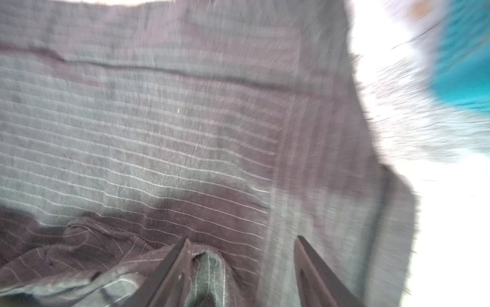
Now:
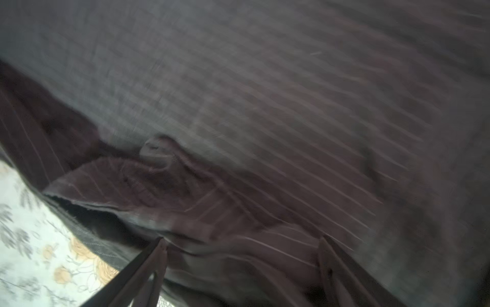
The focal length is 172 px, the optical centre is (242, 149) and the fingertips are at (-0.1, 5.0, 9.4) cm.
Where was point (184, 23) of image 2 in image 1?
[79, 114]
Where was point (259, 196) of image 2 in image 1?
[171, 239]
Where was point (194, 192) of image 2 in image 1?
[118, 254]
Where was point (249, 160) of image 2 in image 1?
[155, 212]
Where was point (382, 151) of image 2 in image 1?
[251, 172]
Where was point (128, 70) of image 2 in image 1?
[43, 169]
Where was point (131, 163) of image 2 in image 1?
[56, 246]
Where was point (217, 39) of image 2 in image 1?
[106, 119]
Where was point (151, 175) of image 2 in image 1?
[72, 252]
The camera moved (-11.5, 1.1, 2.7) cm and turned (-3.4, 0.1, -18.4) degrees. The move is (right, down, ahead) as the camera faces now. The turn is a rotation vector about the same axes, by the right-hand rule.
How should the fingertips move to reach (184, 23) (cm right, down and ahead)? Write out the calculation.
Match in image 1: (79, 114)
Lens distortion: small
Corrected for the turn = (79, 114) rotated by (3.4, -0.1, 18.4) degrees = (96, 52)
Shift in x = 96 - 184 = -88 px
Pixels from centre = 96 - 242 = -146 px
Depth = (focal length * move right - pixels from centre * move ahead) / shift = (172 * (-11.5) - (-146) * 2.7) / (-88) = (-1978 - (-394.2)) / (-88) = -1583.8 / (-88) = 18.0 cm
Right of the camera ≈ -6.1 cm
Down from the camera ≈ -12.3 cm
From the fingertips = (right, down, depth) - fingertips = (-6.1, -12.3, 18.0) - (-0.1, 5.0, 9.4) = (-6.0, -17.3, 8.6) cm
Would the fingertips close on that exact spot? no
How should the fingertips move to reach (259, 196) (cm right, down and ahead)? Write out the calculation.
Match in image 1: (171, 239)
Lens distortion: small
Corrected for the turn = (171, 239) rotated by (3.4, -0.1, 18.4) degrees = (150, 201)
Shift in x = 150 - 259 = -109 px
Pixels from centre = 150 - 242 = -92 px
Depth = (focal length * move right - pixels from centre * move ahead) / shift = (172 * (-11.5) - (-92) * 2.7) / (-109) = (-1978 - (-248.4)) / (-109) = -1729.6 / (-109) = 15.9 cm
Right of the camera ≈ 1.6 cm
Down from the camera ≈ 4.1 cm
From the fingertips = (right, down, depth) - fingertips = (1.6, 4.1, 15.9) - (-0.1, 5.0, 9.4) = (1.7, -0.9, 6.5) cm
Would the fingertips close on that exact spot? no
